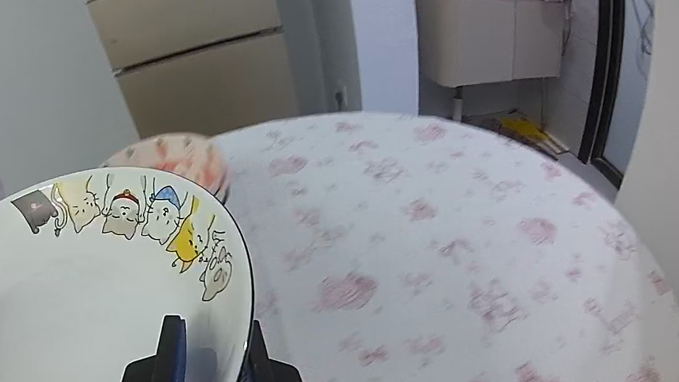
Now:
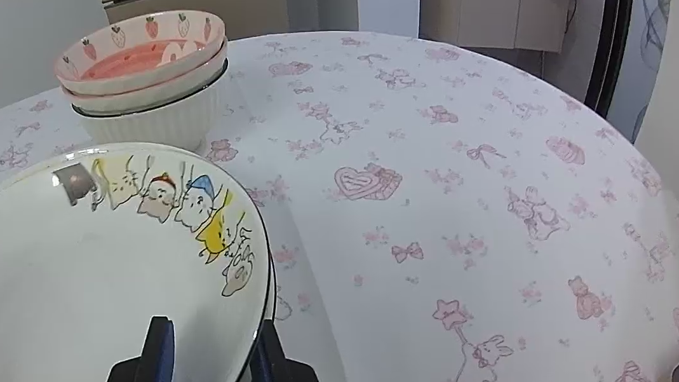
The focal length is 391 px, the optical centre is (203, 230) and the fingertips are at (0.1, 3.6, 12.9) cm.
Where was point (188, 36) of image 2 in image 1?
[194, 158]
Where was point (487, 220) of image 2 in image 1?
[448, 319]
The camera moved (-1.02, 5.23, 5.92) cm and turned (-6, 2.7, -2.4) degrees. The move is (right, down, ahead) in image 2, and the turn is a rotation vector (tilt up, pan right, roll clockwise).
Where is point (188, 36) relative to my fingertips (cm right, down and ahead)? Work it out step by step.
Match in image 1: (194, 158)
Lens distortion: too large to triangulate
Depth by eye ≈ 28.5 cm
Right of the camera ≈ -1.3 cm
Down from the camera ≈ -15.5 cm
From the fingertips = (right, down, depth) − fingertips = (-1.3, -15.5, 28.5) − (0.1, 3.6, 12.9) = (-1.4, -19.1, 15.6) cm
If I closed now, would that point be between the fingertips? no
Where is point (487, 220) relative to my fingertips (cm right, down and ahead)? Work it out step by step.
Match in image 1: (448, 319)
Lens distortion: too large to triangulate
Depth by eye ≈ 19.3 cm
Right of the camera ≈ 17.4 cm
Down from the camera ≈ -0.7 cm
From the fingertips = (right, down, depth) − fingertips = (17.4, -0.7, 19.3) − (0.1, 3.6, 12.9) = (17.3, -4.3, 6.4) cm
If I closed now, would that point be between the fingertips? no
